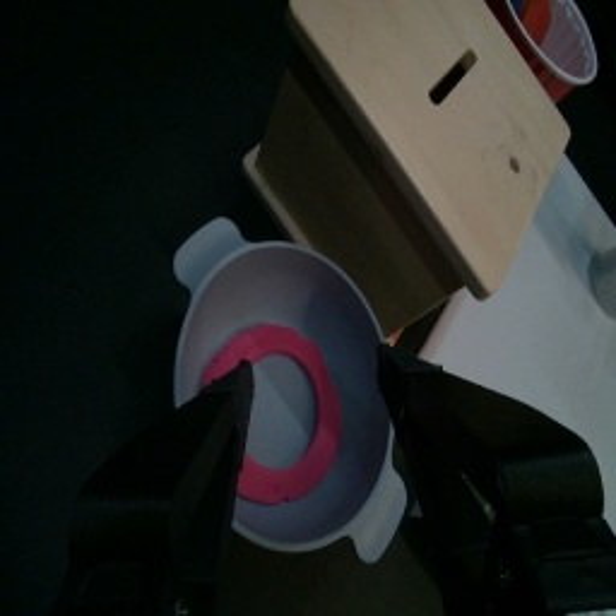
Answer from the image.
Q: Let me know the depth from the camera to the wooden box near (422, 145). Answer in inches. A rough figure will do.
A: Approximately 8 inches.
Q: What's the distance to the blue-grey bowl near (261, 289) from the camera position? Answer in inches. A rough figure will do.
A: Approximately 10 inches.
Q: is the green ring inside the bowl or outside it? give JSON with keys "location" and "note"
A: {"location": "inside the bowl", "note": "the ring is pink, not green"}
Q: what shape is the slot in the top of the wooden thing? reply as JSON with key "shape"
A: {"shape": "elongated slot with rounded ends"}
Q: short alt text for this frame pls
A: Gripper over a two-handled bowl beside a wooden stool-like box
